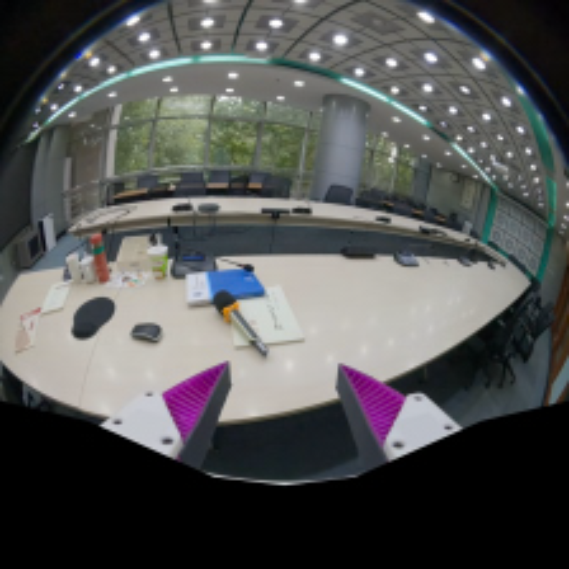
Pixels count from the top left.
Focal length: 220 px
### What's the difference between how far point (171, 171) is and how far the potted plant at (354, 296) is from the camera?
no potted plant in this image

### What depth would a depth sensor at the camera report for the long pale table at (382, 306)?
894 mm

